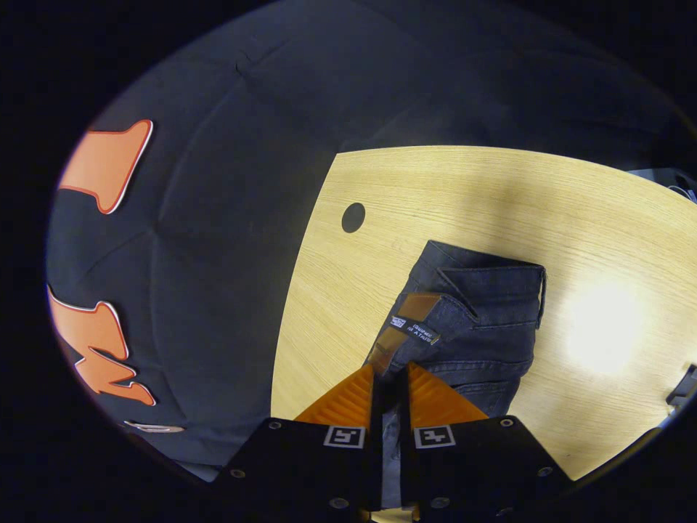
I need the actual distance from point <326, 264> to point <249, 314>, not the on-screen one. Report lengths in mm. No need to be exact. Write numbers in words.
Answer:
two hundred thirteen millimetres
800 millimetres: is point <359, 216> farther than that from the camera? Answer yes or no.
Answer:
no
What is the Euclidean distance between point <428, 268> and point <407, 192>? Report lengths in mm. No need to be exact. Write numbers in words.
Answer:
one hundred thirty-five millimetres
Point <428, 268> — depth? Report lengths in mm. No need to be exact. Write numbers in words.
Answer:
two hundred sixty-seven millimetres
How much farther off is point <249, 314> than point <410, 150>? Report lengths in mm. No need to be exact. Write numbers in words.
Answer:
one hundred twenty-three millimetres
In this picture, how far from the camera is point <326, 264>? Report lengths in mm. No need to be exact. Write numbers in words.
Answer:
four hundred twenty-one millimetres
